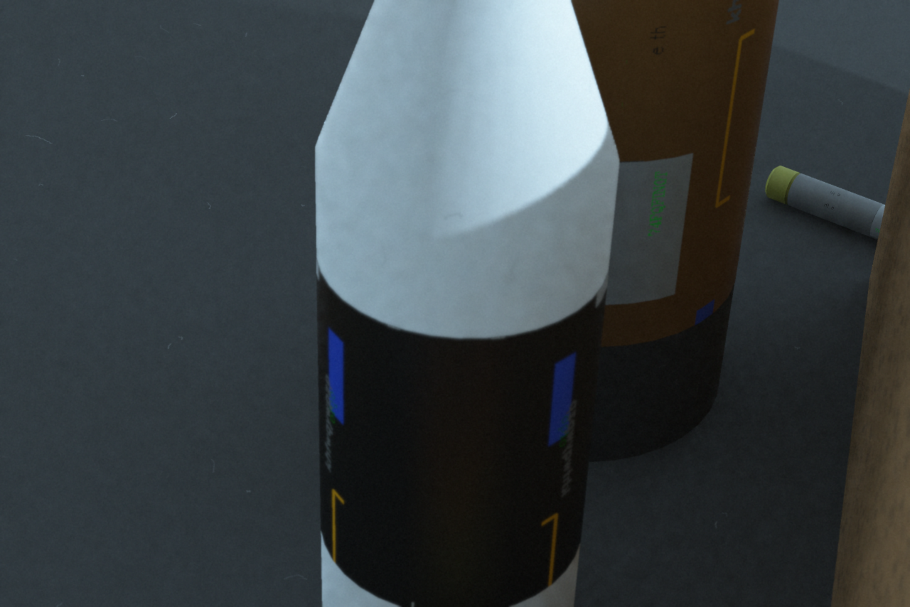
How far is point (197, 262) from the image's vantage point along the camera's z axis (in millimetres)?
553

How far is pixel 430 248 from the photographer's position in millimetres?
324

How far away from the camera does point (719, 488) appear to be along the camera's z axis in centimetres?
47.5

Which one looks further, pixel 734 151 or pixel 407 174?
pixel 734 151

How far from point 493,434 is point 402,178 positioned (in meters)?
0.060

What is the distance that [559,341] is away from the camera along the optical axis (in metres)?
0.344

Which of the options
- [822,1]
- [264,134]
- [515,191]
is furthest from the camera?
[822,1]

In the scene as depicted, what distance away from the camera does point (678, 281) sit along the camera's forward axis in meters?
0.453

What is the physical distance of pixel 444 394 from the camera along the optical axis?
344mm

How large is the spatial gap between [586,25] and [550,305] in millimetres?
94

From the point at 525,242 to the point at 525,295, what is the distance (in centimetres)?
1.2

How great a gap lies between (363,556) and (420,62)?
118mm

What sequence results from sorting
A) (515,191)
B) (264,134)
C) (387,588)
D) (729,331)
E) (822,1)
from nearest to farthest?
(515,191) < (387,588) < (729,331) < (264,134) < (822,1)

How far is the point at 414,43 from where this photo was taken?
31.5cm

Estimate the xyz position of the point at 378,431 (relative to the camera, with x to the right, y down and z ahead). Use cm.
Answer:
(-1.5, 2.6, 35.5)

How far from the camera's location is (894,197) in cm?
49.1

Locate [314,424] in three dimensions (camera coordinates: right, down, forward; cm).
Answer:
(-3.9, 3.4, 49.1)

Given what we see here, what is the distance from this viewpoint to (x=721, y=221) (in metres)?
0.453

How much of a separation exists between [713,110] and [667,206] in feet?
0.088

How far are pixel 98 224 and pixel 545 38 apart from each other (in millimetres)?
285

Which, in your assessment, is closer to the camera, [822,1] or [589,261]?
[589,261]

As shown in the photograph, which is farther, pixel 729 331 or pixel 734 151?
pixel 729 331

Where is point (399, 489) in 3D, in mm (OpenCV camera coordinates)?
(-11, 38, 361)
